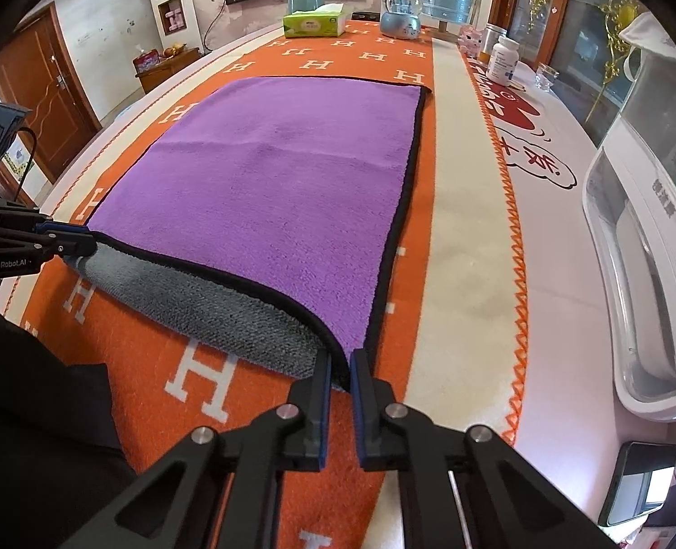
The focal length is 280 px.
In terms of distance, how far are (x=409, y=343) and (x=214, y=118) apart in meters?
0.304

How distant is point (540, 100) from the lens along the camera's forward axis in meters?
0.358

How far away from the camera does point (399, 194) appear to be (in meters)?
0.190

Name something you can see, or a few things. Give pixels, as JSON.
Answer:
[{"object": "green tissue box", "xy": [314, 24]}, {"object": "snow globe", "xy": [401, 12]}, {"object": "white pill bottle", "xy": [502, 60]}]

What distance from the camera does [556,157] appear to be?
250 millimetres

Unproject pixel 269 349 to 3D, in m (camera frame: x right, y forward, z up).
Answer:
(-0.034, 0.132, -0.037)

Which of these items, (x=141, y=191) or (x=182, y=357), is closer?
(x=182, y=357)

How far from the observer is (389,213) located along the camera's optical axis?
0.181 meters

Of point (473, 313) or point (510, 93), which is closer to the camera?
point (473, 313)

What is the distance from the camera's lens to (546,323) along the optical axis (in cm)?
14.6

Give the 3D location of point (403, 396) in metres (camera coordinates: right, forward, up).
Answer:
(0.034, 0.129, -0.062)

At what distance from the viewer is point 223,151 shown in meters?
0.222

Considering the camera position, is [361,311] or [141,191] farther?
[141,191]

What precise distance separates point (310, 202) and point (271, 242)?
0.040m

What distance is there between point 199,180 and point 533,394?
290mm

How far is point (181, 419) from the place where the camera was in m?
0.120

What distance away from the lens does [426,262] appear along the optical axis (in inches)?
6.58

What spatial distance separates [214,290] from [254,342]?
39 mm
